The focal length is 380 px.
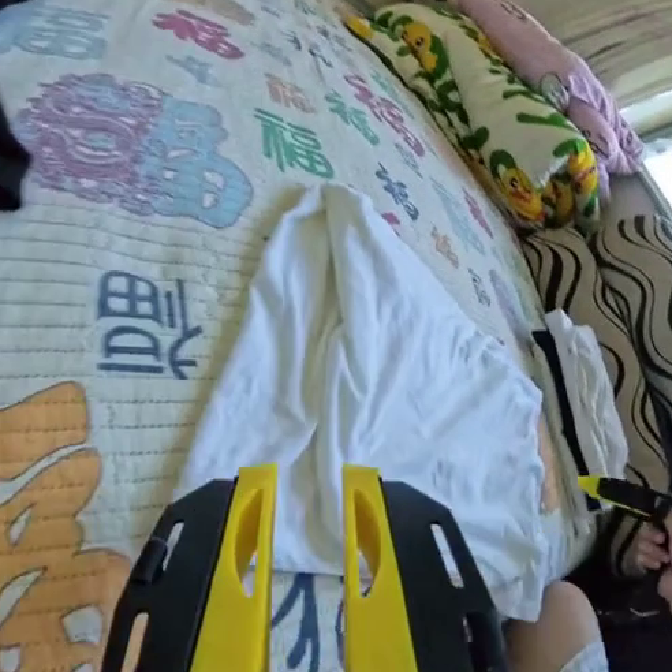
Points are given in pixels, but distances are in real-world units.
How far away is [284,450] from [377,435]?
0.074m

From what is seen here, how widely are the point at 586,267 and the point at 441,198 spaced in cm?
63.1

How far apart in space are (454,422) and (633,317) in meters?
0.902

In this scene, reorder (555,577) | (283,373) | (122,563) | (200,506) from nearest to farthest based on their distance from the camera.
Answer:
1. (200,506)
2. (122,563)
3. (283,373)
4. (555,577)

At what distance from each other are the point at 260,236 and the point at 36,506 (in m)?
0.226

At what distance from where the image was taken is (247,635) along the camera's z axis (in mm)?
55

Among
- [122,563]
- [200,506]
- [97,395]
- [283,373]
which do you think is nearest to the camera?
[200,506]

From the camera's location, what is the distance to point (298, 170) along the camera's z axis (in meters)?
0.363

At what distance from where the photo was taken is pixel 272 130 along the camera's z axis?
1.214ft

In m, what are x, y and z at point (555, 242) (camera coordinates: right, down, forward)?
(0.643, -0.315, 1.063)

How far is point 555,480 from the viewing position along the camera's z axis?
0.551 metres

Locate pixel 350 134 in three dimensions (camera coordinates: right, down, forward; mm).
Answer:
(21, -269, 489)

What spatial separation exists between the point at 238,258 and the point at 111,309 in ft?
0.320

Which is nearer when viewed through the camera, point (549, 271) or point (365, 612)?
point (365, 612)

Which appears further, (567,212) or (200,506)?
(567,212)

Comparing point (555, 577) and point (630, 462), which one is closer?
point (555, 577)

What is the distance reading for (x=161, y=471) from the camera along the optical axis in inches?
6.51

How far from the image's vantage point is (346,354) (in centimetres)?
26.1

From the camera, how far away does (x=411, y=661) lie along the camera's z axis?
0.051 meters

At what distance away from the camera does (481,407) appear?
39.0 centimetres

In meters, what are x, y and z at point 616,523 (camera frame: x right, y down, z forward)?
(0.707, 0.397, 0.718)

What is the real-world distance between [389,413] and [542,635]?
1.273 ft

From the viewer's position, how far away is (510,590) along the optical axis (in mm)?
319
